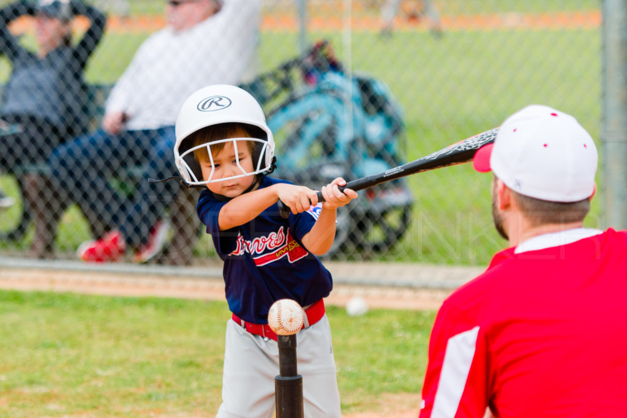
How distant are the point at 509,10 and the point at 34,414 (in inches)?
392

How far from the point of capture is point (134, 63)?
436 inches

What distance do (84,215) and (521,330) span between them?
859 cm

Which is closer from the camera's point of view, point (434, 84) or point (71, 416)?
point (71, 416)

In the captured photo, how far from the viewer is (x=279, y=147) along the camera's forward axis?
1067 centimetres

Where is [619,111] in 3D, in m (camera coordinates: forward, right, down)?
(7.69, 1.51, -0.48)

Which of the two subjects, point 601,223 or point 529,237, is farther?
point 601,223

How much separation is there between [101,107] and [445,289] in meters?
3.89

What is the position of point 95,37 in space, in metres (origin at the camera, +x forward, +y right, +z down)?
(11.16, -1.56, -1.23)

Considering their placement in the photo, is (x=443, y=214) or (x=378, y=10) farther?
(x=378, y=10)

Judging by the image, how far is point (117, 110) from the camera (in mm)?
10781

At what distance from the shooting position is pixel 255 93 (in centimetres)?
1046

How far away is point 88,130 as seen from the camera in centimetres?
1155

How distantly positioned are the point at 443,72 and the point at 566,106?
484 centimetres

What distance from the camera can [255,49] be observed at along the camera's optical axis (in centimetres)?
1092

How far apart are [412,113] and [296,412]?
60.0 ft

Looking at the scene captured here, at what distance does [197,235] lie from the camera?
1073 cm

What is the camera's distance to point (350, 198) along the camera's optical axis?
4.21 m

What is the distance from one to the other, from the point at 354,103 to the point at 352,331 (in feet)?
8.27

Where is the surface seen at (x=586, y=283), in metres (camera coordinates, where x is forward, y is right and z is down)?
(2.80, 0.49, 0.13)

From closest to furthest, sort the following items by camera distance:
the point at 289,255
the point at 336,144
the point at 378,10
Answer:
the point at 289,255 < the point at 336,144 < the point at 378,10

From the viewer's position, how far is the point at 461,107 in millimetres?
22141

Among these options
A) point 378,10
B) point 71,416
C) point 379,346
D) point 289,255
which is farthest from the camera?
point 378,10
